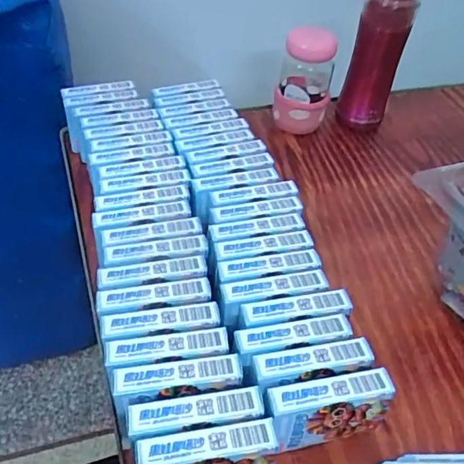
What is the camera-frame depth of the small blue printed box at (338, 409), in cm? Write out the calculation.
Edges: (270, 413), (395, 388)
True span parallel to the image plane ≈ 9.6 cm
Span in pixels = √((395 − 270)² + (413 − 388)²) = 127 px
Focal length ≈ 490 px
Distance from the camera = focal length × true span / span in pixels = 490 × 9.6 / 127 = 37.0 cm
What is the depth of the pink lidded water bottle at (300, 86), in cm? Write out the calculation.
Edges: (311, 25), (295, 134)
True span parallel to the image plane ≈ 14.9 cm
Span in pixels = √((311 − 295)² + (134 − 25)²) = 110 px
Distance from the camera = focal length × true span / span in pixels = 490 × 14.9 / 110 = 66.4 cm
